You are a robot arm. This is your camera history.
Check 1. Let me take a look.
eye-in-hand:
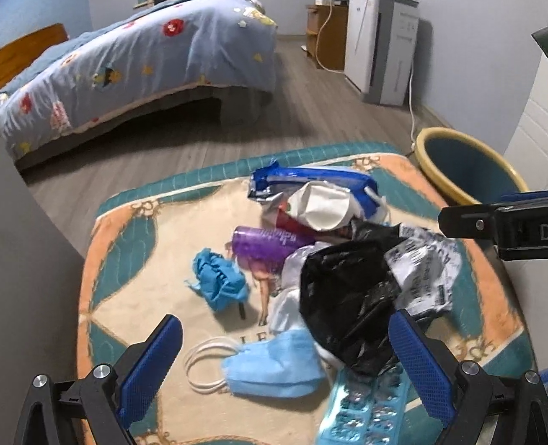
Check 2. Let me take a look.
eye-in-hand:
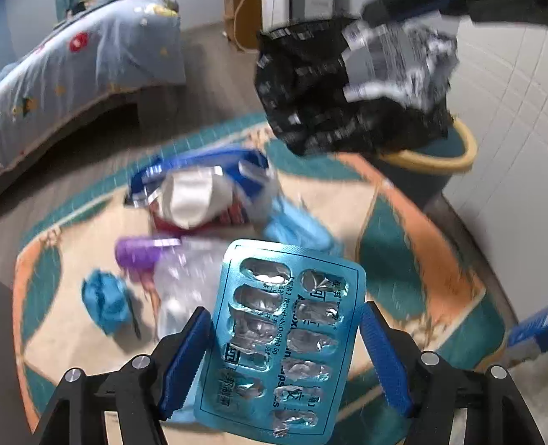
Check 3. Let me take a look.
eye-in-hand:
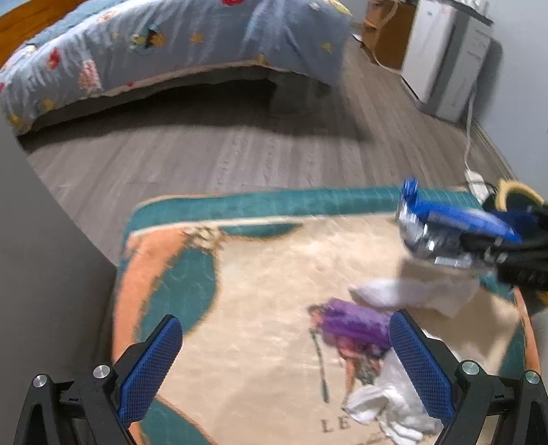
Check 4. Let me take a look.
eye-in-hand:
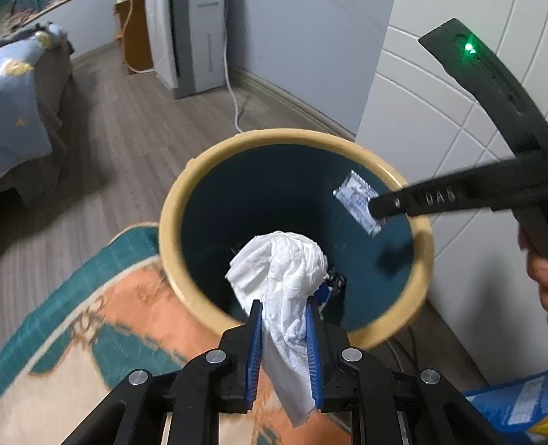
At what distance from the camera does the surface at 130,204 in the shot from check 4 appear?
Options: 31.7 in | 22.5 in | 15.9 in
22.5 in
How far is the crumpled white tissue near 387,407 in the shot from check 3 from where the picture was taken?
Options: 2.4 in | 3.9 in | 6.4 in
6.4 in
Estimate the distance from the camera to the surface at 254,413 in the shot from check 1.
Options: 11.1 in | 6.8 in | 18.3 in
6.8 in
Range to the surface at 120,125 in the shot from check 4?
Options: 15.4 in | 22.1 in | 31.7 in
31.7 in
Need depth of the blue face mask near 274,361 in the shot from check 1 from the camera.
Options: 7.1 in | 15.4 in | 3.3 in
7.1 in
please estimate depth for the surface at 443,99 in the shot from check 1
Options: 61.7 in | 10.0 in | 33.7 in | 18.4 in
33.7 in
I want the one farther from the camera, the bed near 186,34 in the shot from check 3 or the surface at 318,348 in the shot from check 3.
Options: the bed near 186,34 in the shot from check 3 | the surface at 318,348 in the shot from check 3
the bed near 186,34 in the shot from check 3
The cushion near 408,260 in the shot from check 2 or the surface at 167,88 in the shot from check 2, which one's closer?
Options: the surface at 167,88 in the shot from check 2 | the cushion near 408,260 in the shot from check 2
the cushion near 408,260 in the shot from check 2
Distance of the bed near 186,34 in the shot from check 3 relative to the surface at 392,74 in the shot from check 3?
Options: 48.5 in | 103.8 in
48.5 in
